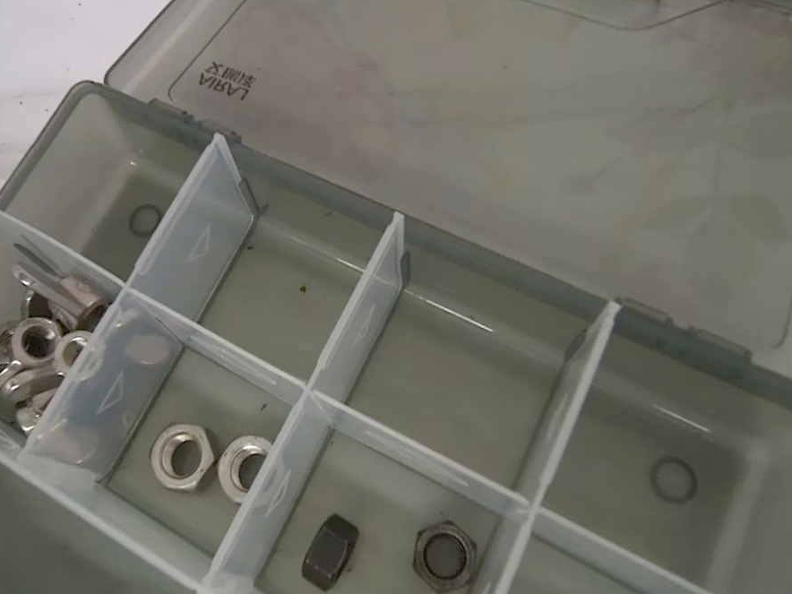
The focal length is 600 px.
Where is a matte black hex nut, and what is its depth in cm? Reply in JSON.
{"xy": [442, 541], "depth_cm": 21.1}
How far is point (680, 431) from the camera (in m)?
0.220
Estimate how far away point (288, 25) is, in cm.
29.9
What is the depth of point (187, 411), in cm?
24.7
